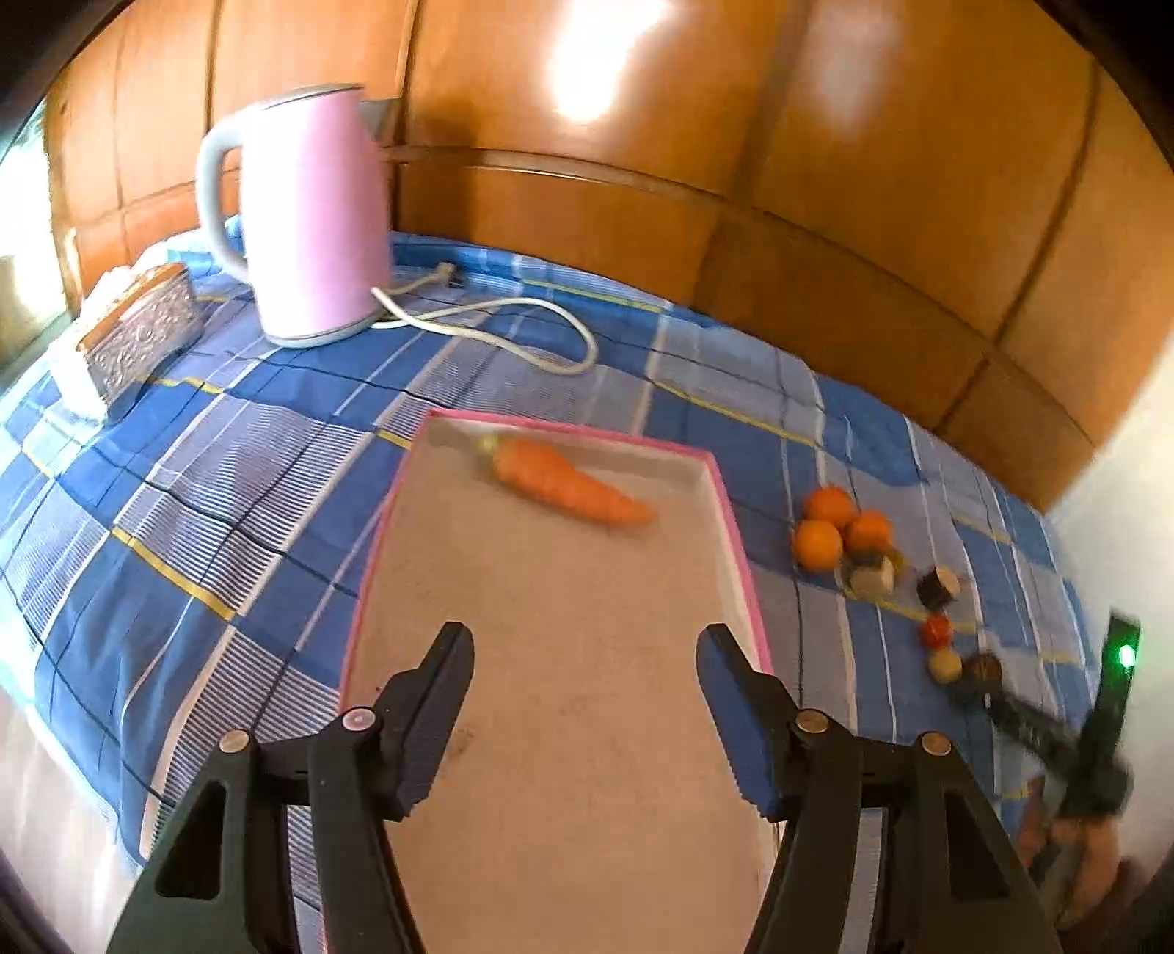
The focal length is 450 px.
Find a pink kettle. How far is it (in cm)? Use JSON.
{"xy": [316, 213], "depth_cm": 26.0}
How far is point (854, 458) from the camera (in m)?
0.387
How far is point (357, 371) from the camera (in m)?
0.324
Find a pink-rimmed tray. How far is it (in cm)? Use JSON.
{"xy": [727, 530], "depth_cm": 25.6}
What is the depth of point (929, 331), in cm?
39.6
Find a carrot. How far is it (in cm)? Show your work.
Location: (569, 481)
Edges: (478, 439), (644, 526)
Apparent size = sqrt((644 - 478)^2 + (526 - 439)^2) = 187 px
Real size: about 11.3 cm
Distance = focal length * real size / apparent size = 450 * 11.3 / 187 = 27.2 cm
